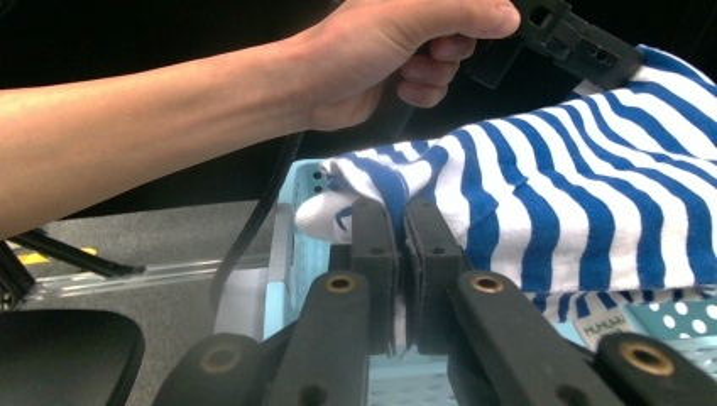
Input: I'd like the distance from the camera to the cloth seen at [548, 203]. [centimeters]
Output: The cloth seen at [548, 203] sits about 11.5cm away.
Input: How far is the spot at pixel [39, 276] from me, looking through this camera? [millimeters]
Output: The depth is 1246mm.
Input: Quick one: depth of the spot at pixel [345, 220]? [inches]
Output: Roughly 4.9in from the viewpoint.
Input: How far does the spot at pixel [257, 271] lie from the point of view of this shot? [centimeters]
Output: About 33.9cm from the camera.
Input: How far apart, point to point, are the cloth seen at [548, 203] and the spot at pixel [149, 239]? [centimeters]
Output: Around 155.1cm.
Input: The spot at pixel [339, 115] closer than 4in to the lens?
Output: No
